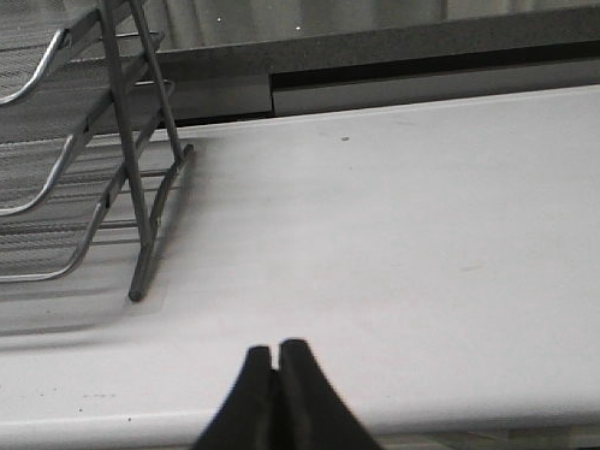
The spot at pixel (487, 296) to the spot at pixel (108, 194), how far? I need it in millimetres. 274 mm.
How far is it from the spot at pixel (385, 413) over to the spot at pixel (54, 41)? I need it in millimetres. 297 mm.
is the spot at pixel (487, 296) nearer to camera compared to the spot at pixel (599, 92) Yes.
Is the gap between the camera and the spot at pixel (214, 82) smaller than 370 mm? No.
Is it the case that the spot at pixel (54, 41) lies farther from the camera than the spot at pixel (108, 194)? No.
How much distance separates the camera from the spot at pixel (43, 383)? I need it in millimetres. 368 mm.
The spot at pixel (385, 413) is how far from the camera? I need it in millimetres. 332 mm.
How far is it from the spot at pixel (599, 92) over to the spot at pixel (43, 383)? I need it in millimetres. 660 mm.
